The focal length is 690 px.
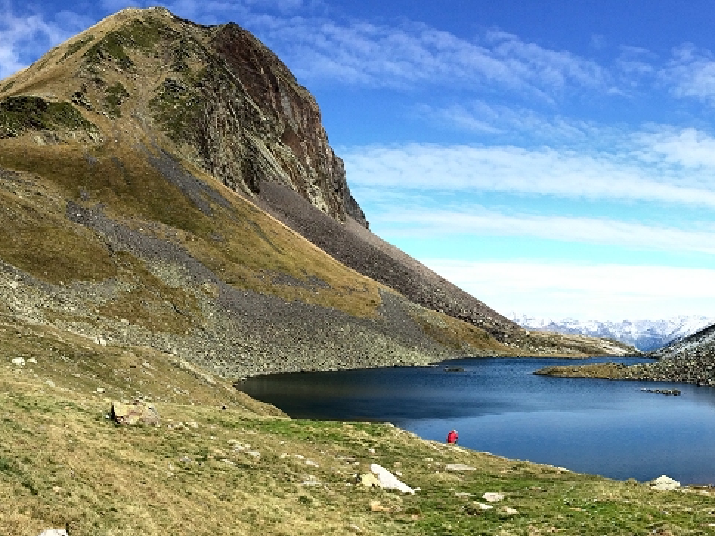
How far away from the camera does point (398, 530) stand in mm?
21396

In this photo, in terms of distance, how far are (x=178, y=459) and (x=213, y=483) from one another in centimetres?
271

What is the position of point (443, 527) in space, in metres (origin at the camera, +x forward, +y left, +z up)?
(21.68, -2.64, -8.10)

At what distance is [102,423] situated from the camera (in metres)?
29.2

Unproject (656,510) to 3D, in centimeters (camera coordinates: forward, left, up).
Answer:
(2363, -992, -809)

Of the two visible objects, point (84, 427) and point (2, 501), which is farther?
point (84, 427)

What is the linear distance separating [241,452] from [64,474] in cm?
1009

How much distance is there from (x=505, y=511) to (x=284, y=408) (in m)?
54.9

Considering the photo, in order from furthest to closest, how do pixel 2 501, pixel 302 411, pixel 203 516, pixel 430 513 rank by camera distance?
1. pixel 302 411
2. pixel 430 513
3. pixel 203 516
4. pixel 2 501

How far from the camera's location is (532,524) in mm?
21948

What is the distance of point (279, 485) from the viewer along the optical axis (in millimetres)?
25031

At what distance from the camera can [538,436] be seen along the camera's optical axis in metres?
67.6

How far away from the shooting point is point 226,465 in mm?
26192

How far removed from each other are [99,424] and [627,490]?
69.8ft

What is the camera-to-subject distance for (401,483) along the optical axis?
2694 centimetres

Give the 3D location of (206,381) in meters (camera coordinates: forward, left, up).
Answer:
(57.09, 12.75, -9.53)

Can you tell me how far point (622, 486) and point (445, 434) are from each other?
131 ft

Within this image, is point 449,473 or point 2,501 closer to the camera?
point 2,501

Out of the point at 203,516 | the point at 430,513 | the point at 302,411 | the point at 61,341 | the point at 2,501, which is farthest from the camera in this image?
the point at 302,411

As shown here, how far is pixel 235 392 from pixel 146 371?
9186 millimetres

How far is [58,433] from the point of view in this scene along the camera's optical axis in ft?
81.1

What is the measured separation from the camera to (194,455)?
26832 millimetres

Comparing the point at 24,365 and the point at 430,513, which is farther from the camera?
the point at 24,365
